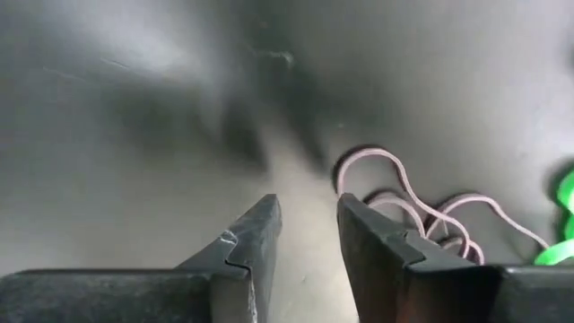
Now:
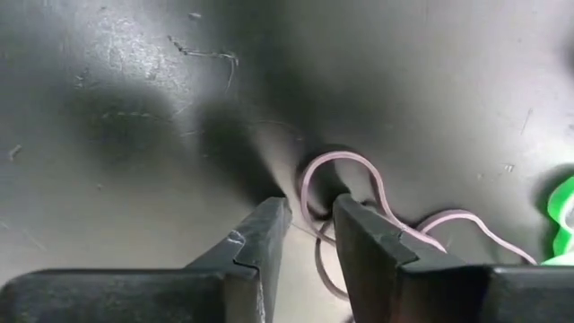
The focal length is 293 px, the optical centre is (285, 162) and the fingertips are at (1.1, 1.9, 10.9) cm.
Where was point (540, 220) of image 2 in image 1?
[551, 206]
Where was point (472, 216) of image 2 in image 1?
[488, 199]
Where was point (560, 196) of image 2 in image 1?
[570, 184]
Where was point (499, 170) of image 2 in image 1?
[510, 160]
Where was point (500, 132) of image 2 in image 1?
[512, 124]
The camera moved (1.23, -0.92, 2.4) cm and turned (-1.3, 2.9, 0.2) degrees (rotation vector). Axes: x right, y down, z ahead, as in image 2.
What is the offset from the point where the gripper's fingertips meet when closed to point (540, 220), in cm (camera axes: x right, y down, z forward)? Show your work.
Same point in image 1: (551, 206)
Lens distortion: small
With the camera's turn undone = (551, 206) rotated by (1.3, -2.9, -0.2) degrees = (525, 197)
Parallax in y = 197 - 220 = -23 px
Pixels from centre = 197 - 162 = 35 px
Depth = (focal length * move down - pixels from centre * move ahead) / parallax = (293 * (-0.92) - 35 * 2.4) / (-23) = (-269.56 - 84) / (-23) = -353.56 / (-23) = 15.4 cm
Right of the camera ~ 13.6 cm
Down from the camera ~ 3.1 cm
From the fingertips = (right, down, depth) - fingertips = (13.6, 3.1, 15.4) - (1.1, 1.9, 10.9) = (12.5, 1.2, 4.5) cm
Between the fingers? no
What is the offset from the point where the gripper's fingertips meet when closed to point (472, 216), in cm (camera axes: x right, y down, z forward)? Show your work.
Same point in image 1: (488, 199)
Lens distortion: small
With the camera's turn undone = (488, 199) rotated by (1.3, -2.9, -0.2) degrees = (466, 191)
Parallax in y = 191 - 216 = -25 px
Pixels from centre = 191 - 162 = 29 px
Depth = (focal length * move down - pixels from centre * move ahead) / parallax = (293 * (-0.92) - 29 * 2.4) / (-25) = (-269.56 - 69.6) / (-25) = -339.16 / (-25) = 13.6 cm
Right of the camera ~ 8.8 cm
Down from the camera ~ 2.6 cm
From the fingertips = (right, down, depth) - fingertips = (8.8, 2.6, 13.6) - (1.1, 1.9, 10.9) = (7.7, 0.7, 2.7) cm
Between the fingers? no
